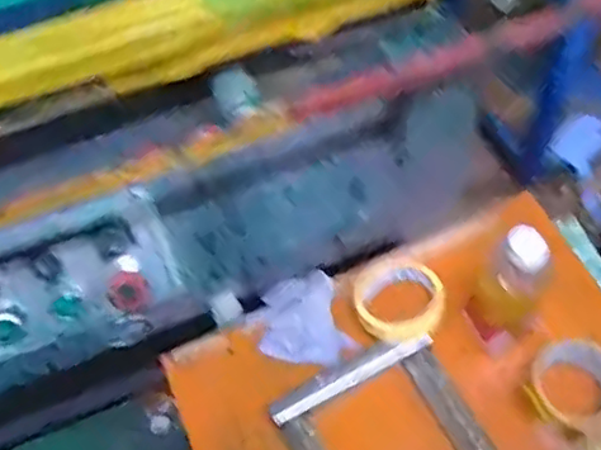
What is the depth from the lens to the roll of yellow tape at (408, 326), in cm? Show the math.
Edges: (352, 299), (445, 299)
True size across the view ≈ 10.0 cm
Size in the image = 445 - 352 = 93 px
Focal length ≈ 720 px
Distance = focal length * true size / size in the image = 720 * 10.0 / 93 = 77.4 cm
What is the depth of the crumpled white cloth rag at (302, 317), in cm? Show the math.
Edges: (289, 279), (324, 365)
True size across the view ≈ 10.0 cm
Size in the image = sqrt((324 - 289)^2 + (365 - 279)^2) = 93 px
Distance = focal length * true size / size in the image = 720 * 10.0 / 93 = 77.4 cm
